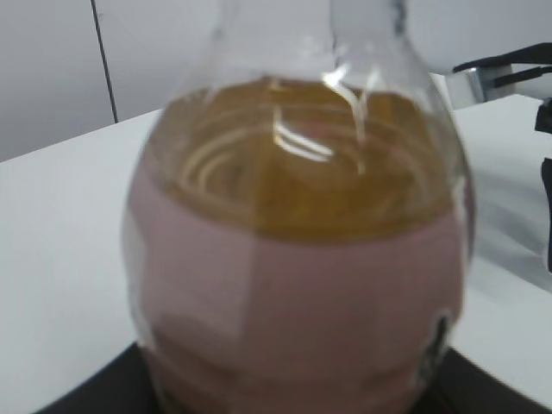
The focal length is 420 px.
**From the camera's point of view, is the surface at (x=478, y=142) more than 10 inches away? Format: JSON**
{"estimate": true}

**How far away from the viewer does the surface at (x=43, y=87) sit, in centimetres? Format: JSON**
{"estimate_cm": 43.3}

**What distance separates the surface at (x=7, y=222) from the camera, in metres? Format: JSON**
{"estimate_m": 0.293}

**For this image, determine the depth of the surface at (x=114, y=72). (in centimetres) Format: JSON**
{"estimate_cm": 48.6}

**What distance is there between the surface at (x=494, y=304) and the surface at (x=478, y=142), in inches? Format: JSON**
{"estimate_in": 9.0}

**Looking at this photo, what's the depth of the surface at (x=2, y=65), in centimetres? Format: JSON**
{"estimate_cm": 39.9}

